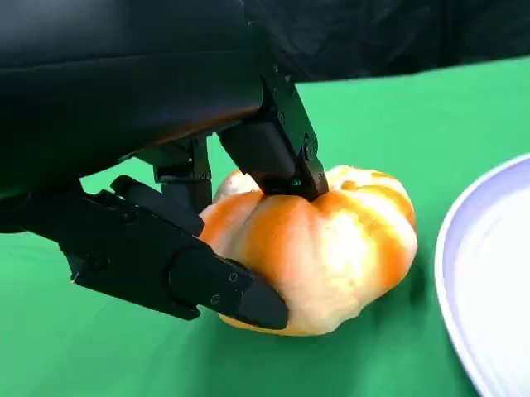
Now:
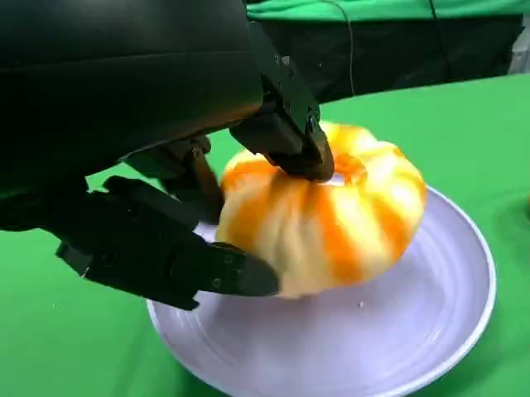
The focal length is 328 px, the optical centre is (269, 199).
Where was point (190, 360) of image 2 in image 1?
out of view
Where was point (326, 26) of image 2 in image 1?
out of view
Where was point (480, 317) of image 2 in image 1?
out of view
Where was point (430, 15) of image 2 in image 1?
out of view
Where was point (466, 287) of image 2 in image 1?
out of view
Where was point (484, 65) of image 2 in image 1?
out of view
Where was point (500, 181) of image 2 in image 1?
out of view
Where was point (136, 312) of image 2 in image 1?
[399, 349]
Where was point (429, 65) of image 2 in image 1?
out of view
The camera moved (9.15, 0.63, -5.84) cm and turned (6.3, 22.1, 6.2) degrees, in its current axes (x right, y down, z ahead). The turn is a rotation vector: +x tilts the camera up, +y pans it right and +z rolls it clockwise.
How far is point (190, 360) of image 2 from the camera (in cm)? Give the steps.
Match in image 1: out of view, so can't triangulate
Estimated depth ≈ 14.7 cm
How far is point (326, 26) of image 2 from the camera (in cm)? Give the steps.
Match in image 1: out of view, so can't triangulate
Estimated depth ≈ 70.7 cm
